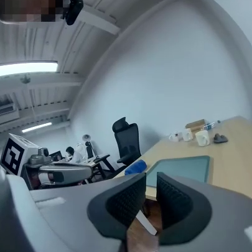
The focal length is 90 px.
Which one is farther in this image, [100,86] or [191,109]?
[100,86]

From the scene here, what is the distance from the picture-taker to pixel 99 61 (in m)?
1.988

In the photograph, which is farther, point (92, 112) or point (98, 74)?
point (92, 112)

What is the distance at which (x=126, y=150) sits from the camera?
1.370 meters

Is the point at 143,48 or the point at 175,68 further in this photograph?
the point at 143,48

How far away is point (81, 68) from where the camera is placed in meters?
2.278

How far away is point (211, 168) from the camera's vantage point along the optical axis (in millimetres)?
287

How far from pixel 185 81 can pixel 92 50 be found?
6.657 ft

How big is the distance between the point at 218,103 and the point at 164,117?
2.364 ft

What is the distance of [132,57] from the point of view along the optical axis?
1359mm

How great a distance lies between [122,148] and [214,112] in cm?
136.3

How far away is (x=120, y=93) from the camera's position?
5.574 ft

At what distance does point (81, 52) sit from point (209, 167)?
277.3 centimetres

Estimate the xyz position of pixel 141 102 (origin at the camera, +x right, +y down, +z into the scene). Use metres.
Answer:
(0.232, -0.372, 1.432)

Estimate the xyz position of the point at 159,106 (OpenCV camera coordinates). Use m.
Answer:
(0.459, -0.285, 1.235)

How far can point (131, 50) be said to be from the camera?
1.349 m

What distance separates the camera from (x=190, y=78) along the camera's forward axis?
0.861m
